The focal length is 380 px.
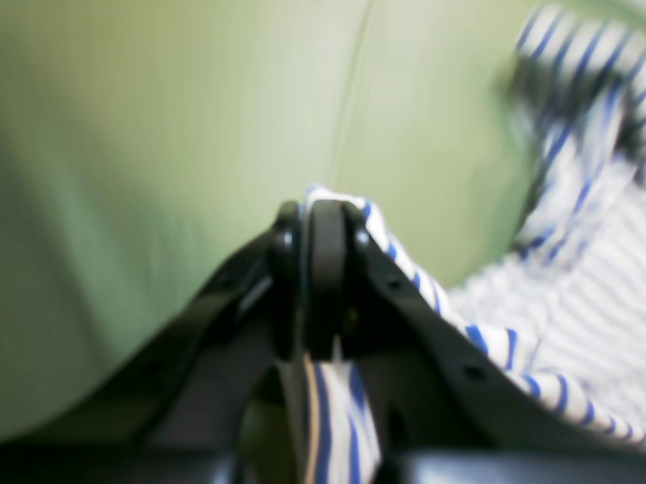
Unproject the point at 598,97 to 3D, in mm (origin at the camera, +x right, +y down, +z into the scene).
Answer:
(219, -114, 307)

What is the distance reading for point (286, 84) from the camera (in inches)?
11.78

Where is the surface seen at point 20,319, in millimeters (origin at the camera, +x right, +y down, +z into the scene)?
(-172, 44, 207)

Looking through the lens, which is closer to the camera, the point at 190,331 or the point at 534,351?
the point at 190,331

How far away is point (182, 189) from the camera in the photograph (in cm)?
25.3

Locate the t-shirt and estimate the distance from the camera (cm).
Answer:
(624,288), 32.5 cm

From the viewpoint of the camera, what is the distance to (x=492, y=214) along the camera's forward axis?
12.22 inches

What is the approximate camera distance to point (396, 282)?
86 millimetres

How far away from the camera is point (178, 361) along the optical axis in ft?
0.201

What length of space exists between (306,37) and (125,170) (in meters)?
0.184

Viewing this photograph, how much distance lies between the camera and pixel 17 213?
223 mm

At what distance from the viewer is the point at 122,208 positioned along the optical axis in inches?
9.43

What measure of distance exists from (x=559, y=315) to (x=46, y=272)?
0.358m

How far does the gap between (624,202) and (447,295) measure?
21.7 cm

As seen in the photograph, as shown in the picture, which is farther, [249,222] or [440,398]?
[249,222]

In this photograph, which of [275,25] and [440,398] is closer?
[440,398]

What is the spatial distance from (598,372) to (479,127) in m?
0.217

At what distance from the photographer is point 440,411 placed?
61 mm
